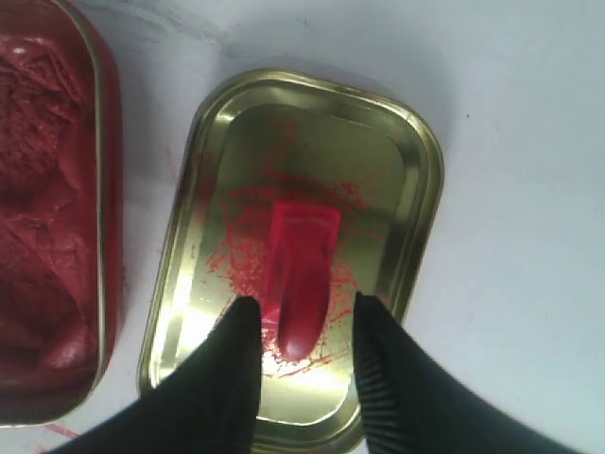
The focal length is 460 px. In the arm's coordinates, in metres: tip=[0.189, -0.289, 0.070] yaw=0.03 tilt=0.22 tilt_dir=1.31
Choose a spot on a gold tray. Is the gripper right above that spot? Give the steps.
Gold tray: pixel (276, 134)
Spot straight below the gripper: (308, 330)
Error right in the picture ≈ -0.007 m
Error up in the picture ≈ 0.050 m
Picture right, in the arm's axes = (cos(yaw), sin(yaw)) = (cos(0.03), sin(0.03)) = (1.000, 0.030)
Picture up, in the arm's axes = (-sin(yaw), cos(yaw)) = (-0.030, 1.000)
Move = error right × picture right + error up × picture up = -0.007 × (1.000, 0.030) + 0.050 × (-0.030, 1.000) = (-0.009, 0.050) m
Target = tip + move = (0.189, -0.289) + (-0.009, 0.050) = (0.180, -0.239) m
Distance to move = √((-0.009)² + 0.050²) = 0.051 m
Lined up (within 0.02 m)? 0.051 ≥ 0.02, so no
